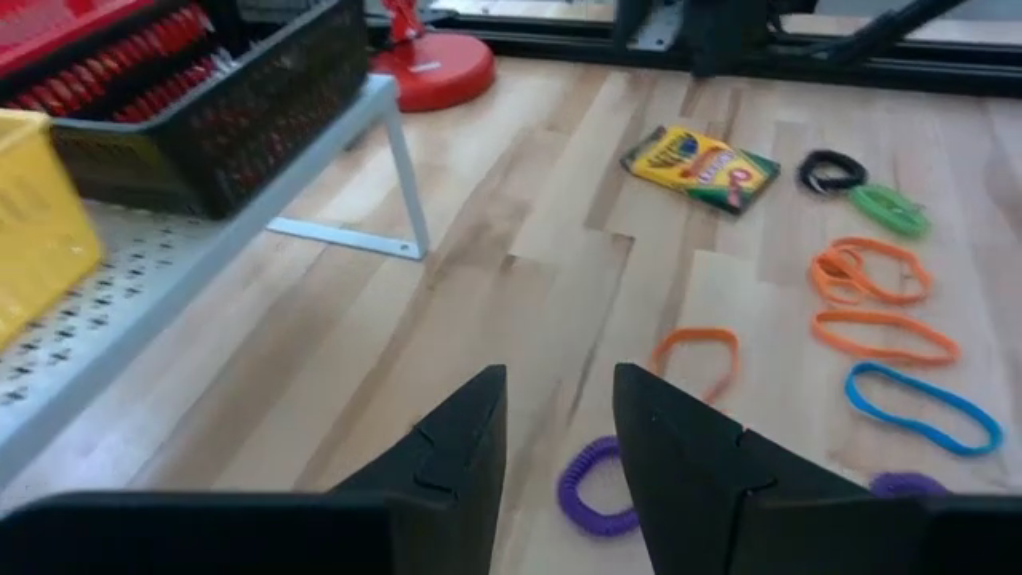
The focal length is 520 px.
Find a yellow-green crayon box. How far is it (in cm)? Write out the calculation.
Position in the image: (679, 158)
Endpoints: (640, 142), (760, 190)
Span in the image = sqrt((760 - 640)**2 + (190 - 142)**2) = 129 px
True span ~ 11.5 cm
Distance = focal length * true span / span in the image = 520 * 11.5 / 129 = 46.4 cm
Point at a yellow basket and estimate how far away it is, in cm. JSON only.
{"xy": [51, 249], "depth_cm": 18.8}
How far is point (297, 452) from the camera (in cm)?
29.4
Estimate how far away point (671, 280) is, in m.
0.360
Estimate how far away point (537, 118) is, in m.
0.528
